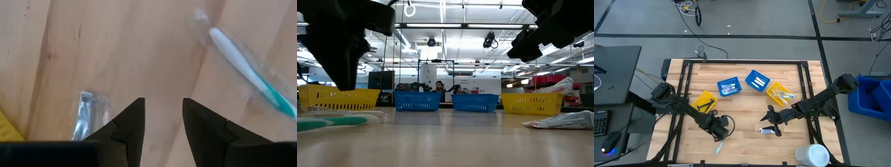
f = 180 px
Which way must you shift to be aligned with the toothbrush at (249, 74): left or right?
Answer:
right
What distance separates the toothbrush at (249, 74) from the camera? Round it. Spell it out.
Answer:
five inches
